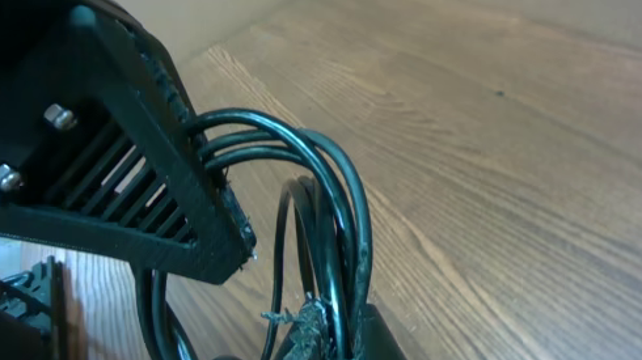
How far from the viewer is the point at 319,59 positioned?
2.413 feet

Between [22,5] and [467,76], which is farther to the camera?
[467,76]

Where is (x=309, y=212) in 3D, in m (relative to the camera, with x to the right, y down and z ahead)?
(-0.003, 0.009, 0.113)

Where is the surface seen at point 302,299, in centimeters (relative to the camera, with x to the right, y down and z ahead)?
(-1.7, 11.5, 41.6)

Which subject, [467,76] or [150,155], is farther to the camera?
[467,76]

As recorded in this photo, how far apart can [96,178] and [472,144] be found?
434mm

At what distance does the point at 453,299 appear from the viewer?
36.5 centimetres

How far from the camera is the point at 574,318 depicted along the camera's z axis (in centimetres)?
32.1

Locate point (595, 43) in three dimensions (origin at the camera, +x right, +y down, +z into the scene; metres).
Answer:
(0.365, -0.181, 0.531)

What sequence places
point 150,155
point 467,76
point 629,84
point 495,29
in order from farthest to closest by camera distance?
point 495,29
point 467,76
point 629,84
point 150,155

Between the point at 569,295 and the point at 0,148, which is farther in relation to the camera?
the point at 569,295

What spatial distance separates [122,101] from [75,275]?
0.526 m

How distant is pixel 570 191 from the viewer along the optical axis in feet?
1.302

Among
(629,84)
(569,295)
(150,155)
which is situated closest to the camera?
(150,155)

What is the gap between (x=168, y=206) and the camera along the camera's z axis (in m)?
0.125

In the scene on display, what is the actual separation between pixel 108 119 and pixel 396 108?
491 mm

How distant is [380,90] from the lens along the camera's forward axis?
61.1 centimetres

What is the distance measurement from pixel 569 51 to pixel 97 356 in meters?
0.663

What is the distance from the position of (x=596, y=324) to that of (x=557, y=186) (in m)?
0.141

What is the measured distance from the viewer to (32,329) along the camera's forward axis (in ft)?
1.429

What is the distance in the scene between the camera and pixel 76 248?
0.121 meters

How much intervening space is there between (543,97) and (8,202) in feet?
1.733

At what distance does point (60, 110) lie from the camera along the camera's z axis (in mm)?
108
